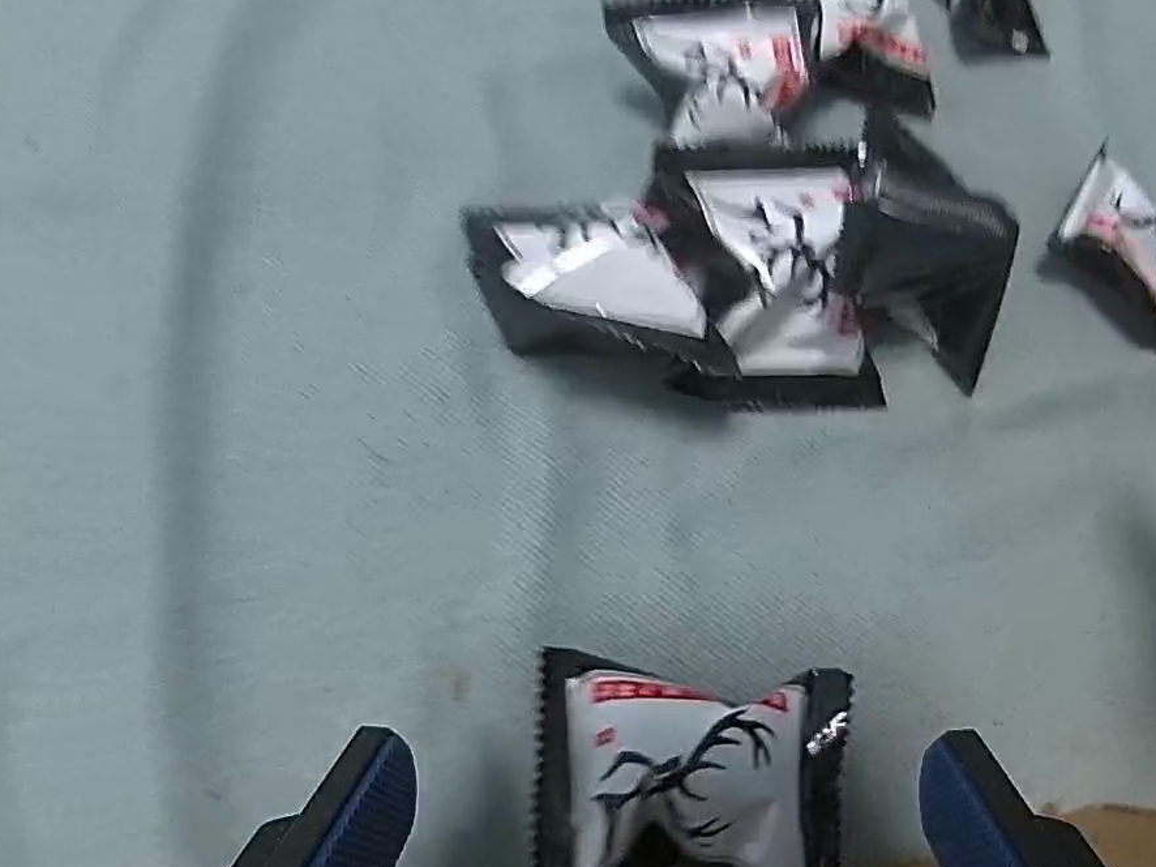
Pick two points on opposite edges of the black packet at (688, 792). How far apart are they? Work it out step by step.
Actual size ≈ 6.0 cm
Opposite edges: (535, 785), (840, 800)
Size in pixels = sqrt((840 - 535)^2 + (800 - 785)^2) = 305 px
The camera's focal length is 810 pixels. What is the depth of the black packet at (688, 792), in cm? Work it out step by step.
Distance from the camera = focal length * actual size / size in pixels = 810 * 6.0 / 305 = 15.9 cm
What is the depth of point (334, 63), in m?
0.189
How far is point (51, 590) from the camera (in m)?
0.147
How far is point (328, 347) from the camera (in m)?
0.173
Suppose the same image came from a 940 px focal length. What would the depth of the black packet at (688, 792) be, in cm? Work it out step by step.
Distance from the camera = focal length * actual size / size in pixels = 940 * 6.0 / 305 = 18.5 cm
